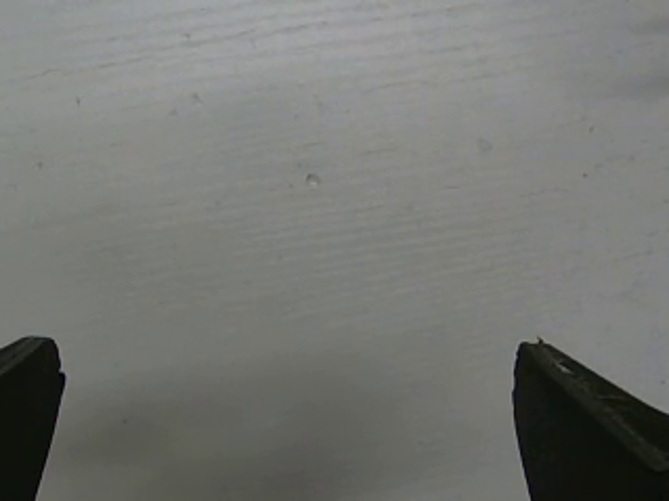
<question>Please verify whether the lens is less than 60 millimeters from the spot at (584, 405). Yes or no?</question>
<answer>no</answer>
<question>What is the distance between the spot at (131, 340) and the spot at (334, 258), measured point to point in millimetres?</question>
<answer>68 millimeters</answer>
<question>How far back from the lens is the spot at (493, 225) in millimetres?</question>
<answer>259 millimeters</answer>
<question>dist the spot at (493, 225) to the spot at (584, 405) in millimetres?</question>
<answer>152 millimeters</answer>
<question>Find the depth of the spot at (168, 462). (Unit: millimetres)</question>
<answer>261 millimeters</answer>
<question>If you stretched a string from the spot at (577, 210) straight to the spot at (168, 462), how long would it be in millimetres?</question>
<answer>152 millimeters</answer>
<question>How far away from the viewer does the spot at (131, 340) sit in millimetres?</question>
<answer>253 millimeters</answer>
